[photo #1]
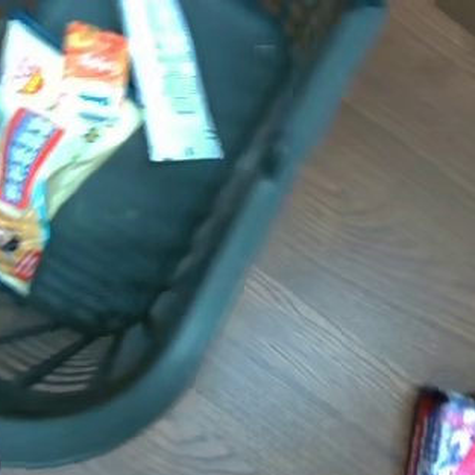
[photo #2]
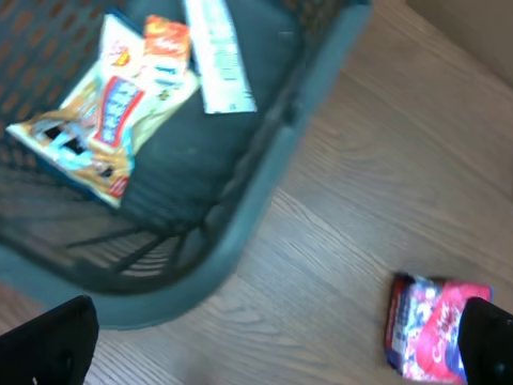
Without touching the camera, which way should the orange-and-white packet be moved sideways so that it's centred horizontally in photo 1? Right
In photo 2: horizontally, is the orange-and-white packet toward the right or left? Left
